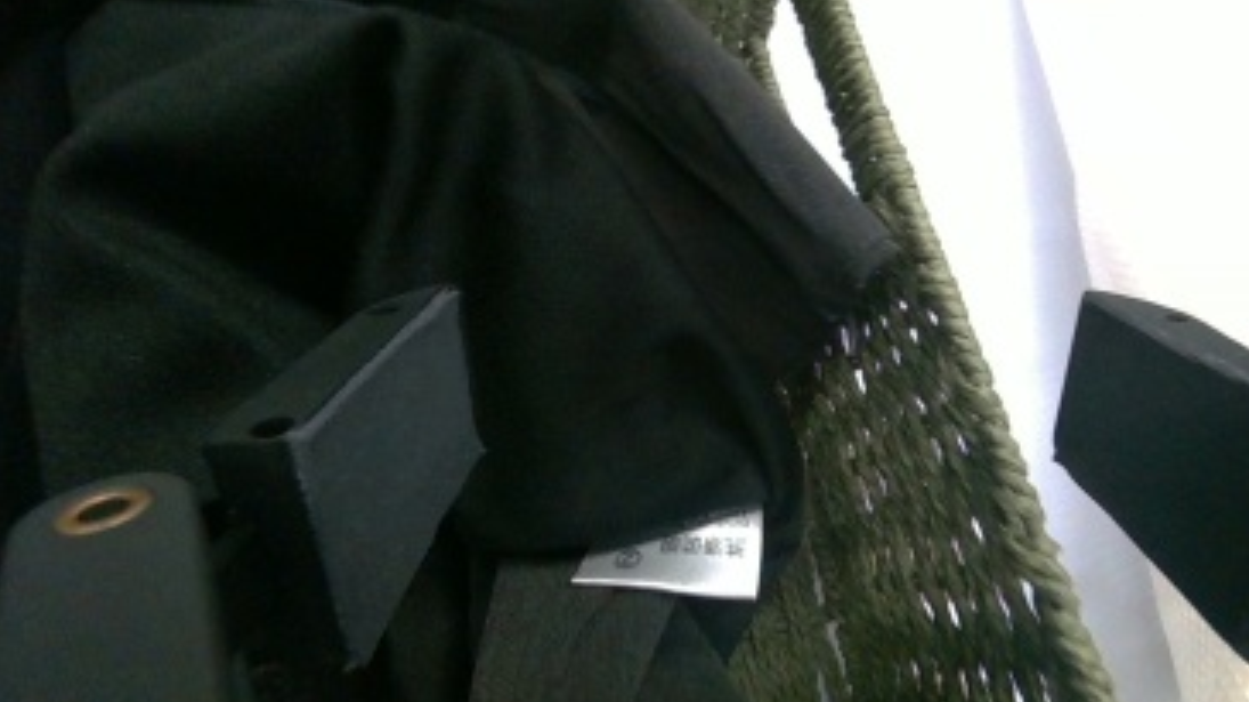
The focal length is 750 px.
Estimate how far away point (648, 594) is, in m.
0.14
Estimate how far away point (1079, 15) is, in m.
0.35
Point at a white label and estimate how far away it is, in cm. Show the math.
Position in the image: (699, 559)
Edge pixels: (593, 554), (761, 554)
Span in pixels = 761 - 593 = 168 px
True span ≈ 3.3 cm
Depth = focal length * true span / span in pixels = 750 * 3.3 / 168 = 14.7 cm
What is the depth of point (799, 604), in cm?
23.1
